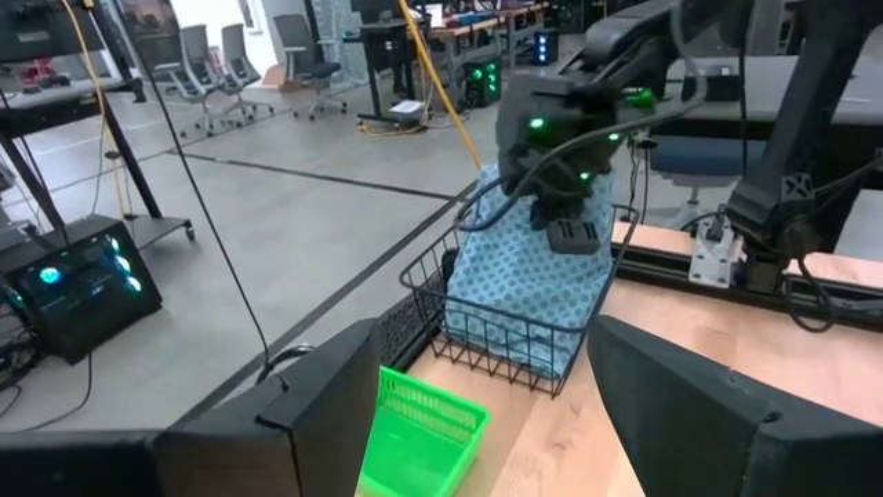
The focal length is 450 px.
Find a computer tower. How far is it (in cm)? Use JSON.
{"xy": [80, 290], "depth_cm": 196.8}
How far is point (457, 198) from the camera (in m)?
2.982
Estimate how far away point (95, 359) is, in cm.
194.3
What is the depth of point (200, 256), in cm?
266.3
